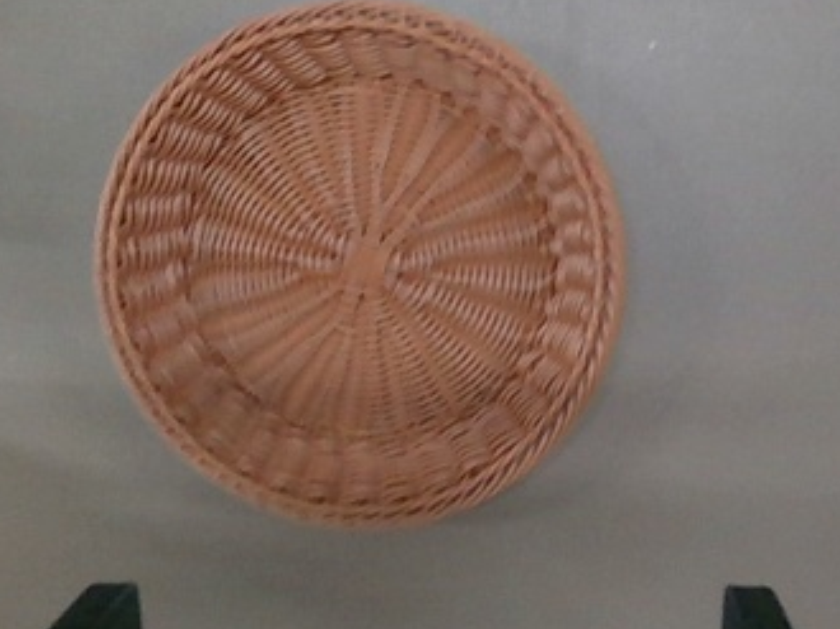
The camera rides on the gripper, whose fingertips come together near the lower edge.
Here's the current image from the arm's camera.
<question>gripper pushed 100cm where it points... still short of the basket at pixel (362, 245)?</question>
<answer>no</answer>
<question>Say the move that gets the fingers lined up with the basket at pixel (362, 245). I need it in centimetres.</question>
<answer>left by 7.5cm, then up by 0.5cm</answer>
